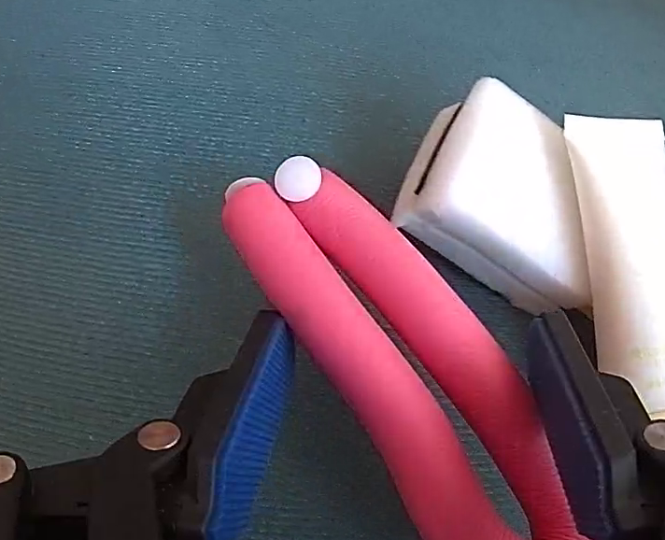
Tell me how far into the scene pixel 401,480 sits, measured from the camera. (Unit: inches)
4.2 in.
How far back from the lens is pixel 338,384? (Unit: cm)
11.4 cm.
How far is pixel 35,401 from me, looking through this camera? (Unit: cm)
14.1 cm.
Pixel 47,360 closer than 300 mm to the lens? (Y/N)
Y.
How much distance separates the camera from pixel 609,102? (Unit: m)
0.232 m.
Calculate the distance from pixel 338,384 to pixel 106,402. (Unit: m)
0.070 m.
